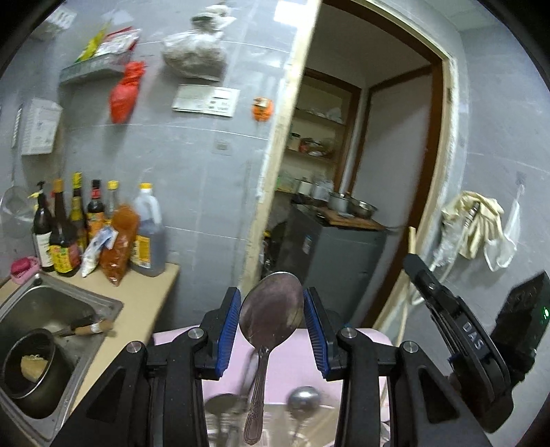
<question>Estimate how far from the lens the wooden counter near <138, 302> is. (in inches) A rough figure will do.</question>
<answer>Roughly 17 inches.</answer>
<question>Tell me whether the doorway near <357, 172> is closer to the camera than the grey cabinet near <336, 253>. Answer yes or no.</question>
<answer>No.</answer>
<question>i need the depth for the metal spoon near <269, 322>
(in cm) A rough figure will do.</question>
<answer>Roughly 12 centimetres.</answer>
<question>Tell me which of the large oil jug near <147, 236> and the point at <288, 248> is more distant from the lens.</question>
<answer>The point at <288, 248>.</answer>
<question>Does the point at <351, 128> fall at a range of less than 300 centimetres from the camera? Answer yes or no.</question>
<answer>Yes.</answer>
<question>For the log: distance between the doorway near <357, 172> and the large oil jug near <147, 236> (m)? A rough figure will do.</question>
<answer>Roughly 1.71 metres.</answer>
